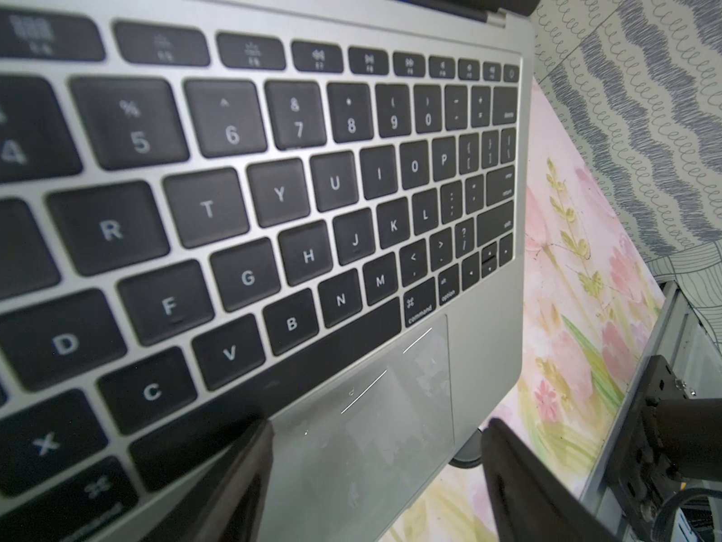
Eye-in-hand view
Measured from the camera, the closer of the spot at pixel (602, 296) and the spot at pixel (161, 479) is the spot at pixel (161, 479).
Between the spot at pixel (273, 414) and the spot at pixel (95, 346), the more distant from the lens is the spot at pixel (273, 414).
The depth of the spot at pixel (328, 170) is 4 inches.
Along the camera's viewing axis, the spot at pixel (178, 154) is 3 inches out.
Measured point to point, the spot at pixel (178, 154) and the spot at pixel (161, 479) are 3 inches apart.
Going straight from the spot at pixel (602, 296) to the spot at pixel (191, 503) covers 17 inches.
